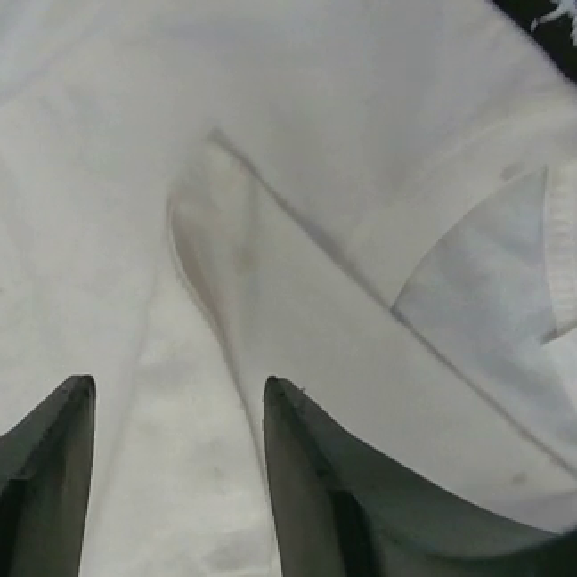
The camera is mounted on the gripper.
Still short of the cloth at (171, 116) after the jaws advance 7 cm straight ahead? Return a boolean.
true

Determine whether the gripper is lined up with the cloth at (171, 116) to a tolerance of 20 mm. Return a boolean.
false

